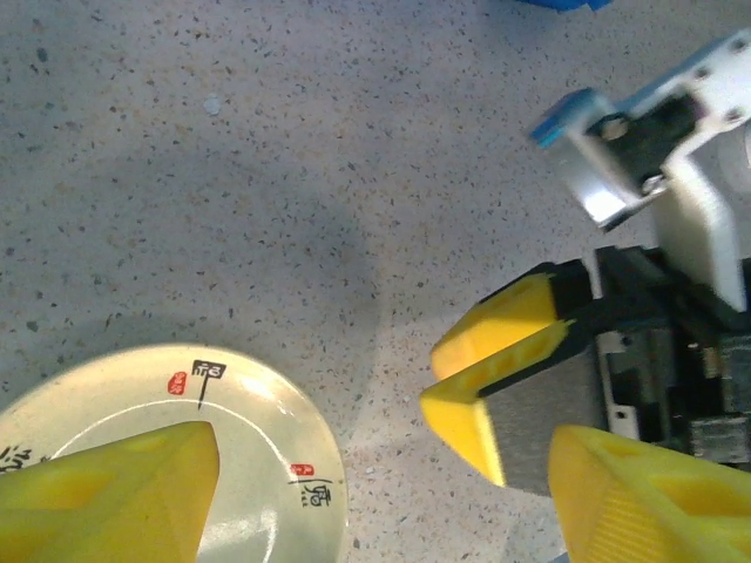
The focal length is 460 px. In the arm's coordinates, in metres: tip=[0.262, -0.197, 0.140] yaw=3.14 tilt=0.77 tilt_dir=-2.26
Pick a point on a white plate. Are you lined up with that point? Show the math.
White plate: pixel (279, 499)
Going straight down, the gripper lands at: (240, 384)
Error right in the picture: about 0.021 m
Error up in the picture: about -0.053 m
Picture right, in the arm's axes = (cos(yaw), sin(yaw)) = (cos(3.14), sin(3.14)) = (-1.000, 0.002)
Picture up, in the arm's axes = (-sin(yaw), cos(yaw)) = (-0.002, -1.000)
Move = error right * picture right + error up * picture up = 0.021 * (-1.000, 0.002) + (-0.053) * (-0.002, -1.000) = (-0.021, 0.053) m
Target = tip + move = (0.262, -0.197) + (-0.021, 0.053) = (0.241, -0.144) m
Distance to move = sqrt((-0.021)^2 + 0.053^2) = 0.057 m
Lined up (within 0.02 m)? 0.057 >= 0.02, so no
